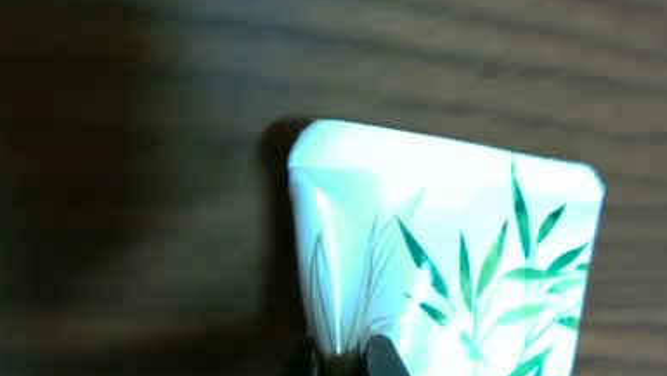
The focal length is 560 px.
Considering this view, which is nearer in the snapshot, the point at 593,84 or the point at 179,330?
the point at 179,330

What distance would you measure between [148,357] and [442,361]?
2.40 inches

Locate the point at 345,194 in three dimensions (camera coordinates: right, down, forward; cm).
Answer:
(0.2, 0.1, 10.2)

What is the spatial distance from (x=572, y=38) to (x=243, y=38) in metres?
0.072

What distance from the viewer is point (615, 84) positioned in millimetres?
127

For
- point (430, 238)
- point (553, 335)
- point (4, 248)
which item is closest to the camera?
point (4, 248)

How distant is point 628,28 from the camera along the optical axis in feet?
0.408

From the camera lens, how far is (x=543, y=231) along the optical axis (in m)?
0.125

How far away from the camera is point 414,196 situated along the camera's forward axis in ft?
0.355

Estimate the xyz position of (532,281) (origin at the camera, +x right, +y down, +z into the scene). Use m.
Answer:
(0.045, 0.021, 0.127)

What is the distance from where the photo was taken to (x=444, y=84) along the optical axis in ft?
0.354

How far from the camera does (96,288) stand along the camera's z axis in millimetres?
91

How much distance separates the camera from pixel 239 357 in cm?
10.4

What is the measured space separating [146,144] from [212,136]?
0.034ft

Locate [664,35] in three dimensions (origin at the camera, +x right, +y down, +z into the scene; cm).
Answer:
(7.8, -3.6, 13.0)

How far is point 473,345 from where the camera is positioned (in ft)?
0.409

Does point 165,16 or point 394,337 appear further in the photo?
point 394,337

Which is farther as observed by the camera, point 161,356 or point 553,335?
point 553,335

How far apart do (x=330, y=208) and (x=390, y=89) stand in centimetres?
2.5

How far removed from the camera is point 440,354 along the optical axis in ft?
0.398

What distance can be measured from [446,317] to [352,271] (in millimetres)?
27

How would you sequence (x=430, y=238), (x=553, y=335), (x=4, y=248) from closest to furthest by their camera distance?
(x=4, y=248) < (x=430, y=238) < (x=553, y=335)

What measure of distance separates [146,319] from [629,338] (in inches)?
5.01
